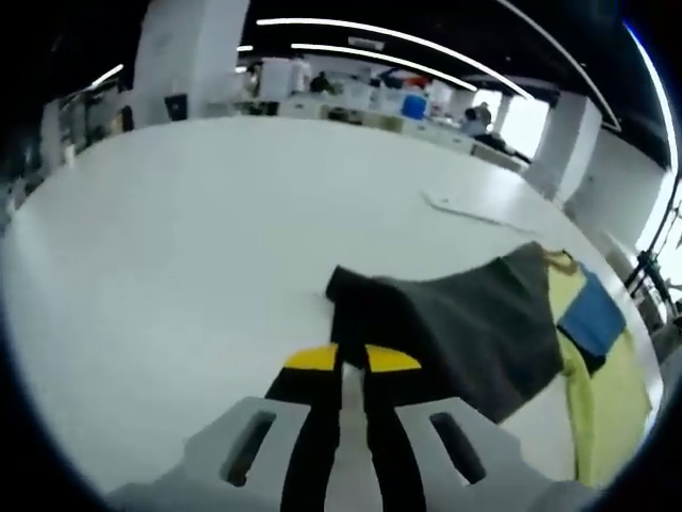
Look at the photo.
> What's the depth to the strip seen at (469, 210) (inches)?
About 12.1 in from the camera.
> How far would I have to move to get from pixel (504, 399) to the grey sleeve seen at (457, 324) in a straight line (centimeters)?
About 6.3 cm, straight-line.
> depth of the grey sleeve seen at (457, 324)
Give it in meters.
Somewhere near 0.128 m.
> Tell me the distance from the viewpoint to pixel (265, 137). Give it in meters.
Its depth is about 0.451 m.
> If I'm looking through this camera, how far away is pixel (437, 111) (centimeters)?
About 439.6 cm from the camera.
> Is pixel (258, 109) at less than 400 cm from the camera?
yes
